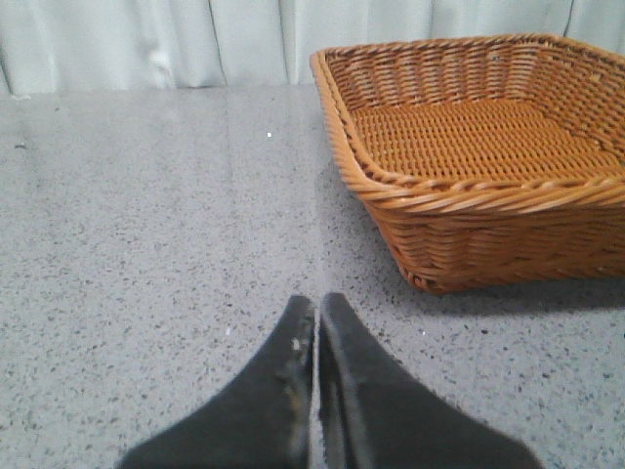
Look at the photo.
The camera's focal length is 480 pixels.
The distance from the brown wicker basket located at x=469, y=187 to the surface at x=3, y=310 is 8.9 in.
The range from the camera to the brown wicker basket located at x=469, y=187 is 7.3 in.
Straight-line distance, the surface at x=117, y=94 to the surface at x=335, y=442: 24.5 in.
